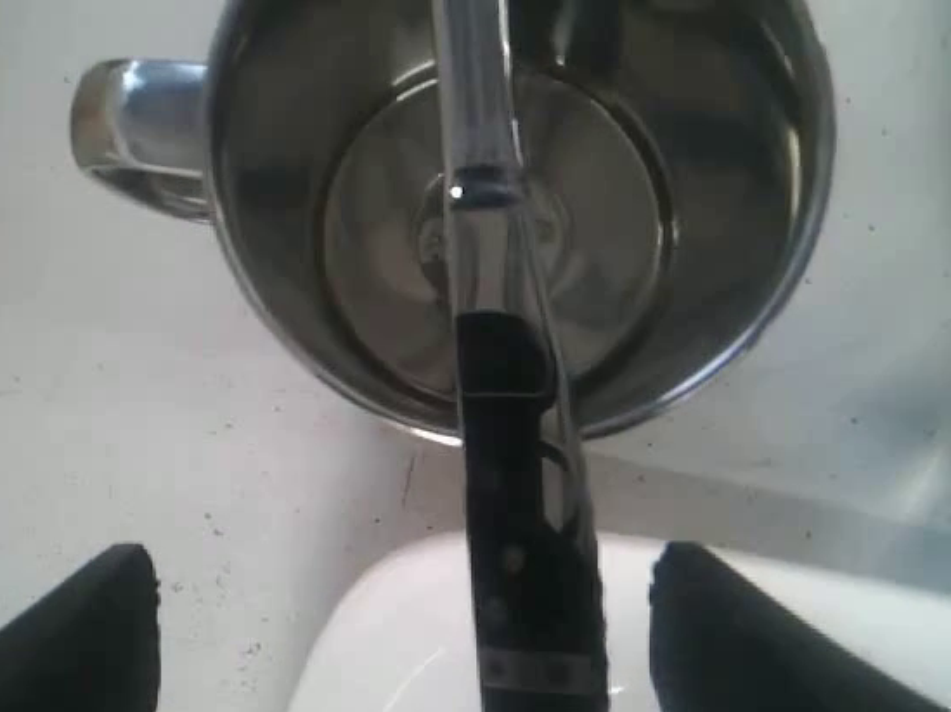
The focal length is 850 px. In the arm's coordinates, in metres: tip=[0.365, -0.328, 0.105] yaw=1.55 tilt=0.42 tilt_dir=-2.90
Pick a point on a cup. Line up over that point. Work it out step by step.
Cup: at (362, 226)
Going straight down, the gripper lands at: (428, 556)
Offset right in the image: about -0.016 m
Offset up in the image: about 0.069 m
Image right, in the arm's axes = (cos(yaw), sin(yaw)) = (cos(1.55), sin(1.55)) = (0.021, 1.000)
Image up, in the arm's axes = (-sin(yaw), cos(yaw)) = (-1.000, 0.021)
Move = offset right * image right + offset up * image up = -0.016 * (0.021, 1.000) + 0.069 * (-1.000, 0.021) = (-0.069, -0.015) m
Target = tip + move = (0.365, -0.328) + (-0.069, -0.015) = (0.296, -0.343) m
Length of the move = sqrt((-0.069)^2 + (-0.015)^2) = 0.071 m
Lined up before moving (within 0.02 m)? 0.071 >= 0.02, so no
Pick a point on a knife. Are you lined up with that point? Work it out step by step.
Knife: at (522, 522)
Going straight down, the gripper lands at: (428, 556)
Offset right in the image: about 0.016 m
Offset up in the image: about 0.013 m
Image right, in the arm's axes = (cos(yaw), sin(yaw)) = (cos(1.55), sin(1.55)) = (0.021, 1.000)
Image up, in the arm's axes = (-sin(yaw), cos(yaw)) = (-1.000, 0.021)
Move = offset right * image right + offset up * image up = 0.016 * (0.021, 1.000) + 0.013 * (-1.000, 0.021) = (-0.013, 0.016) m
Target = tip + move = (0.365, -0.328) + (-0.013, 0.016) = (0.352, -0.312) m
Length of the move = sqrt((-0.013)^2 + 0.016^2) = 0.021 m
Lined up (within 0.02 m)? 0.021 >= 0.02, so no
